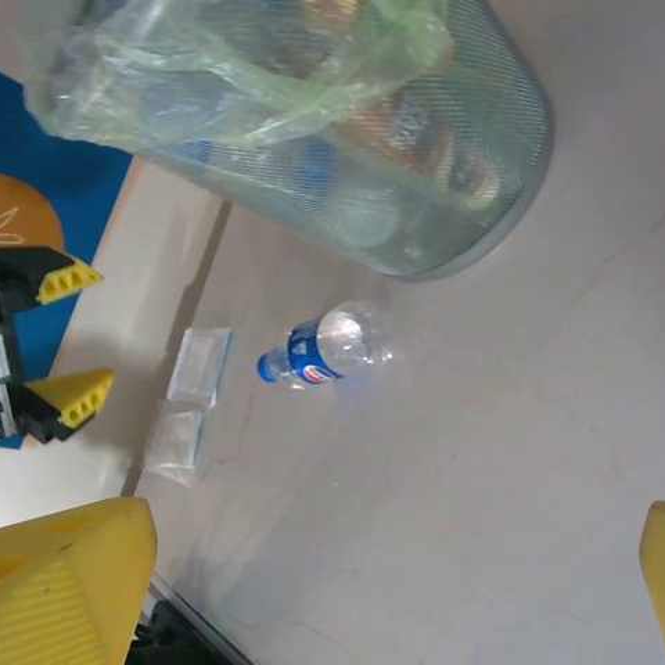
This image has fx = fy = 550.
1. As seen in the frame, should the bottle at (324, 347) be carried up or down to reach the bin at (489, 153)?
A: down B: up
B
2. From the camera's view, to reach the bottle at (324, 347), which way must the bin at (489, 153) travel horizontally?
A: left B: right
A
